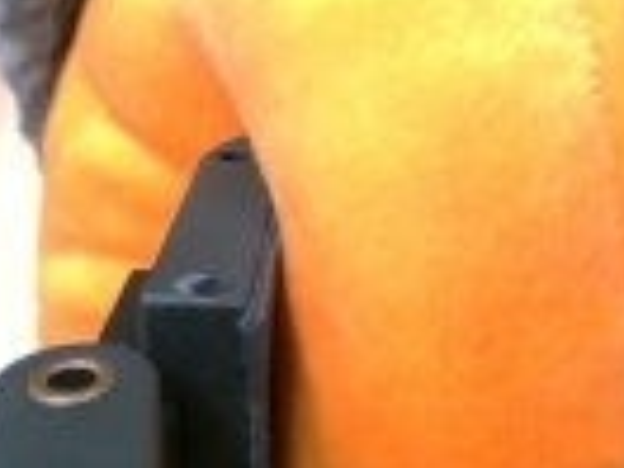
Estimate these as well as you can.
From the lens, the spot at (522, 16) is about 7 centimetres away.
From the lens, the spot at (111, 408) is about 7 centimetres away.
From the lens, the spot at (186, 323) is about 7 centimetres away.
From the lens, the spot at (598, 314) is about 7 centimetres away.
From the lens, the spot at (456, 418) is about 8 centimetres away.
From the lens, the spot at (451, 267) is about 7 centimetres away.
